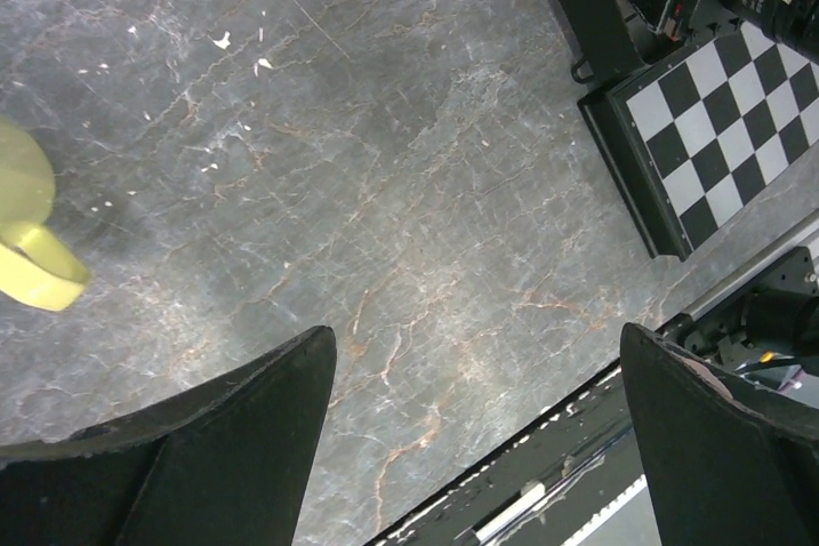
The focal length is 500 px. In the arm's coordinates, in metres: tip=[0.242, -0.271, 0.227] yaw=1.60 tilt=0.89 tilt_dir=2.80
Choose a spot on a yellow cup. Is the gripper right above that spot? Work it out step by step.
Yellow cup: at (38, 272)
Where the gripper would land: (353, 280)
Error right in the picture ≈ -0.142 m
Error up in the picture ≈ 0.018 m
Picture right, in the arm's axes = (cos(yaw), sin(yaw)) = (cos(1.60), sin(1.60)) = (-0.029, 1.000)
Picture up, in the arm's axes = (-sin(yaw), cos(yaw)) = (-1.000, -0.029)
Move = error right × picture right + error up × picture up = -0.142 × (-0.029, 1.000) + 0.018 × (-1.000, -0.029) = (-0.014, -0.143) m
New position = tip + move = (0.242, -0.271) + (-0.014, -0.143) = (0.228, -0.414) m
Length of the move = √((-0.014)² + (-0.143)²) = 0.144 m
Lined up (within 0.02 m)? 0.144 ≥ 0.02, so no
